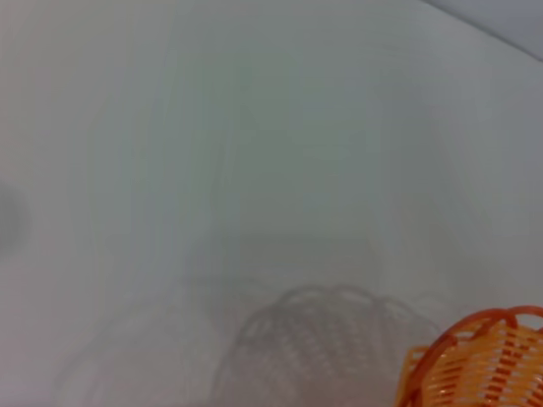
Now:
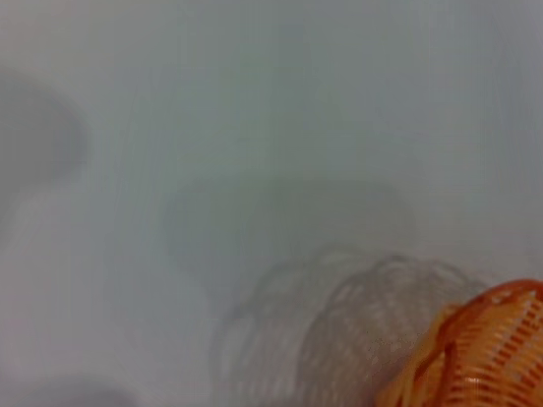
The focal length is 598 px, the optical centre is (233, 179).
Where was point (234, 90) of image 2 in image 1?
[153, 201]
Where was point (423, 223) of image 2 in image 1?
[338, 291]
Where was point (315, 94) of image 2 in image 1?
[227, 192]
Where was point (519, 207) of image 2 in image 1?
[433, 262]
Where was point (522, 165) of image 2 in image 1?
[434, 223]
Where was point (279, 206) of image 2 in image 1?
[200, 296]
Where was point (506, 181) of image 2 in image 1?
[418, 240]
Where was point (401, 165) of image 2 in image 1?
[313, 242]
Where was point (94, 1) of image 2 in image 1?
[24, 145]
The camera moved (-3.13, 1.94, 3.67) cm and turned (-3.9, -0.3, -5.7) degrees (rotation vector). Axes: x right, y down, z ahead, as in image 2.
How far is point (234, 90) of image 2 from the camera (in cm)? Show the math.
Match in image 1: (153, 201)
Lens distortion: small
With the camera's turn undone = (153, 201) rotated by (3.9, 0.3, 5.7) degrees = (156, 152)
Disparity in x = 156 - 234 = -78 px
Pixels from centre = 156 - 233 = -77 px
Depth = (focal length * move right - pixels from centre * move ahead) / disparity = (598 * (-3.13) - (-77) * 3.67) / (-78) = (-1871.74 - (-282.59)) / (-78) = -1589.15 / (-78) = 20.4 cm
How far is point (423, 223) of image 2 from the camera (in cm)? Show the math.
Match in image 1: (338, 291)
Lens distortion: small
With the camera's turn undone = (338, 291) rotated by (3.9, 0.3, 5.7) degrees = (331, 259)
Disparity in x = 331 - 423 = -92 px
Pixels from centre = 331 - 233 = 98 px
Depth = (focal length * move right - pixels from centre * move ahead) / disparity = (598 * (-3.13) - 98 * 3.67) / (-92) = (-1871.74 - 359.66) / (-92) = -2231.4 / (-92) = 24.3 cm
